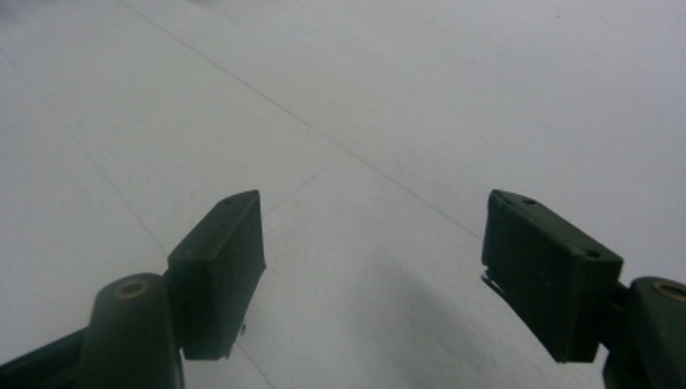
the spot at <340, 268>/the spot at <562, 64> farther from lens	The spot at <562, 64>.
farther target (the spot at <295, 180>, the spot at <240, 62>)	The spot at <240, 62>.
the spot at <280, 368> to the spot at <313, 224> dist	0.058 m.
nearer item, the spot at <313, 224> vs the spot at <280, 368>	The spot at <280, 368>.
